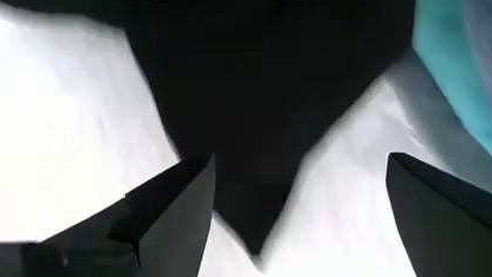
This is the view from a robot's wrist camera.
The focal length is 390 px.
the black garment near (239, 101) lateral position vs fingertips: left 26 mm
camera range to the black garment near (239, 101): 209 mm
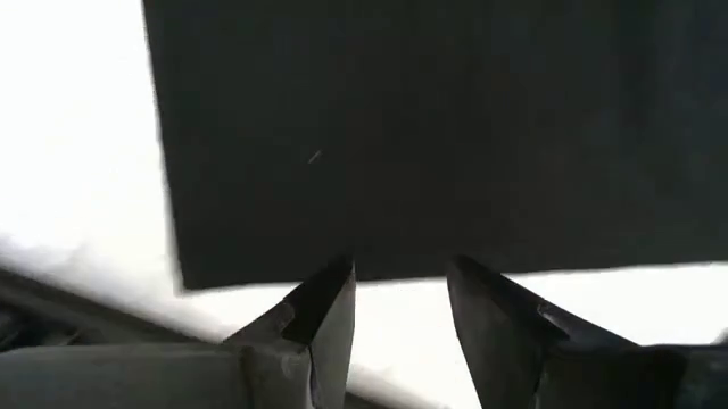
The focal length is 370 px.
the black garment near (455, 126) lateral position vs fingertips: right 30 mm
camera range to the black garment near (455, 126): 170 mm
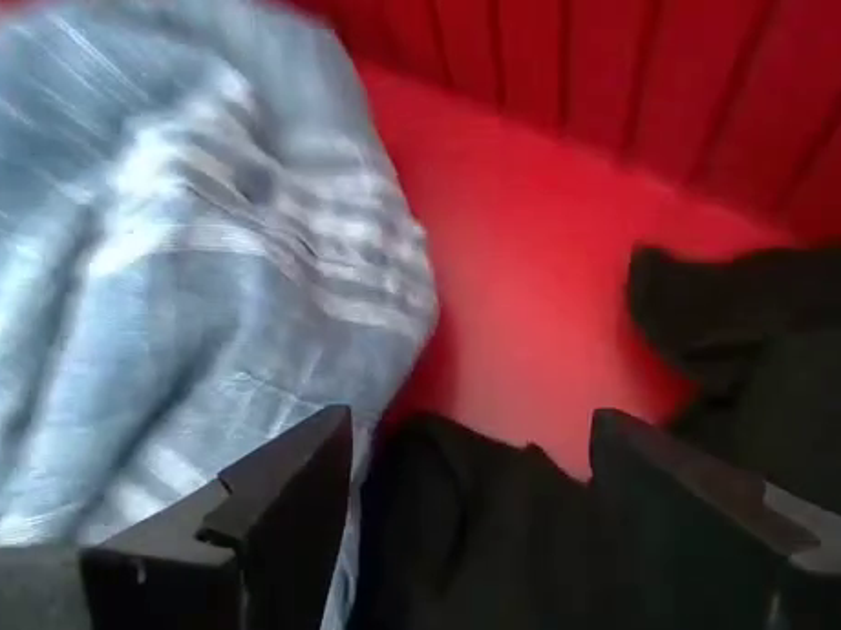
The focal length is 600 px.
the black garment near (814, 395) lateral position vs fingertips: right 116 mm
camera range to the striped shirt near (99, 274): 184 mm
